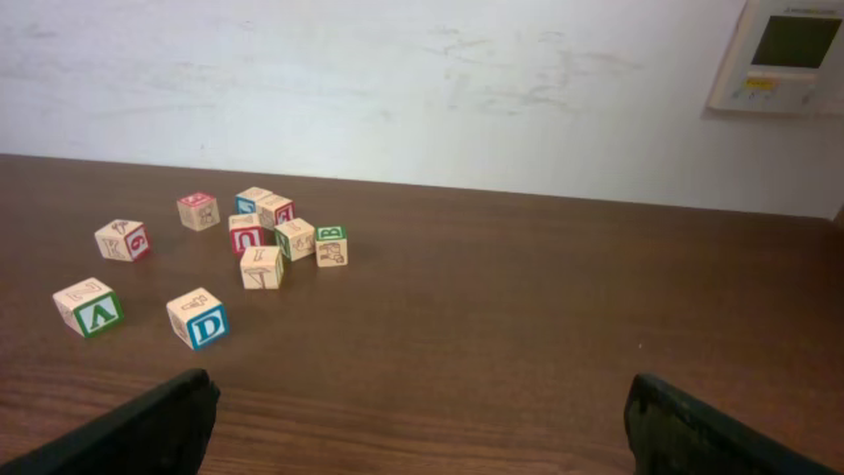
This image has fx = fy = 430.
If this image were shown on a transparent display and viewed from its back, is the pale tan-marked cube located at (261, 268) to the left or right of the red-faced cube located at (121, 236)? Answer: Left
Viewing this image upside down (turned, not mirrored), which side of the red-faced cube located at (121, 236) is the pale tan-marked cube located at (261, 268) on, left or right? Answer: Left
